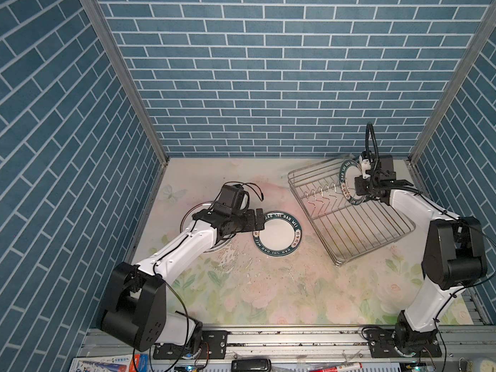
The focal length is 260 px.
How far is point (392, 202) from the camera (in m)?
0.69
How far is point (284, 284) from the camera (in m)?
0.86
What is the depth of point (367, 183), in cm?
84.1
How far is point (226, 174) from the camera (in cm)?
118.3
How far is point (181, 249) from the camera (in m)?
0.51
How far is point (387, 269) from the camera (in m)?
0.91
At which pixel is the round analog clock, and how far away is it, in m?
(489, 371), 0.681 m
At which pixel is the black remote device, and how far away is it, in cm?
(241, 365), 68.1 cm
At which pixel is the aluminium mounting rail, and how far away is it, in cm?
(461, 344), 76.8 cm
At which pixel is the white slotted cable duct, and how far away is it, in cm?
(383, 371), 71.9 cm
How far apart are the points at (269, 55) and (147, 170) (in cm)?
69.8
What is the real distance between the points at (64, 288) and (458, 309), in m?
1.14
